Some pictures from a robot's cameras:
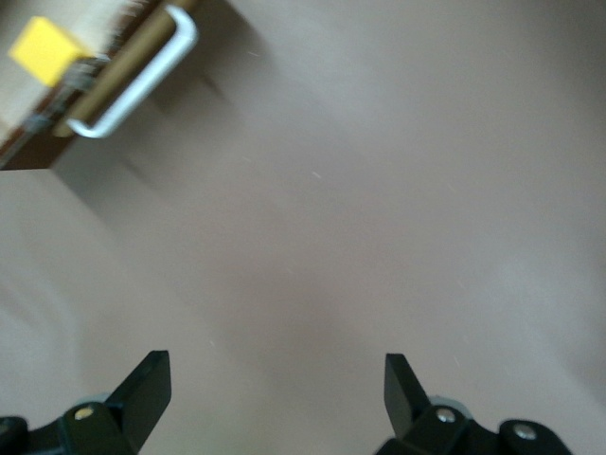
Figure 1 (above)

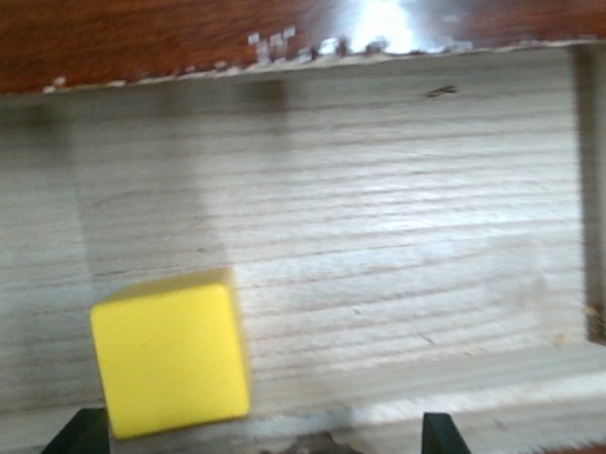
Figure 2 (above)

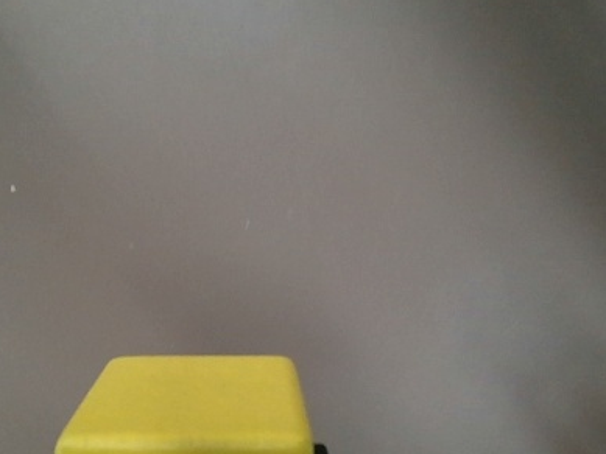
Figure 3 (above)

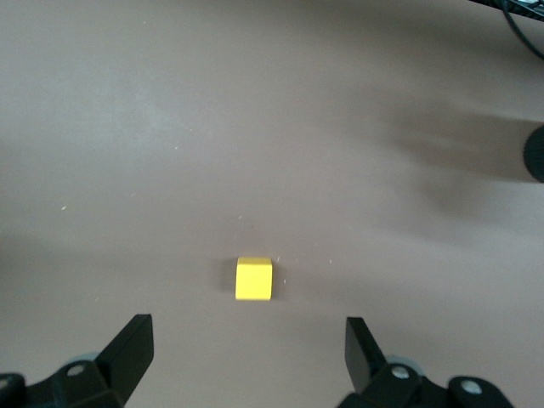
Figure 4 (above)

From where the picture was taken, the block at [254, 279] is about 0.458 m away.
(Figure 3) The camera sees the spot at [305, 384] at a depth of 0.505 m.
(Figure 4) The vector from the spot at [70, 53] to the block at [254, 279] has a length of 0.428 m.
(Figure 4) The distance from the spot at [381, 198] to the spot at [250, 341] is 0.302 m.
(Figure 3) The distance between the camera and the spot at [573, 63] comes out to 0.485 m.
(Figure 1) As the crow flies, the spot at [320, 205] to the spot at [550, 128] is 0.332 m.
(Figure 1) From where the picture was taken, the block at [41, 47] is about 0.359 m away.
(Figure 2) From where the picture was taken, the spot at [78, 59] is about 0.155 m away.
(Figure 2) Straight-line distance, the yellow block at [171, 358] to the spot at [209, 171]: 0.085 m.
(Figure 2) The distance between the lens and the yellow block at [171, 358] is 0.190 m.
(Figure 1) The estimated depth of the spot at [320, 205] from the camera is 0.532 m.
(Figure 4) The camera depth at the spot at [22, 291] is 0.497 m.
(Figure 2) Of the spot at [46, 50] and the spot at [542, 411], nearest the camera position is the spot at [46, 50].
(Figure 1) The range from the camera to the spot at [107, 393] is 0.596 m.
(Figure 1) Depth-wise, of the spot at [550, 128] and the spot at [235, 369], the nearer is the spot at [550, 128].
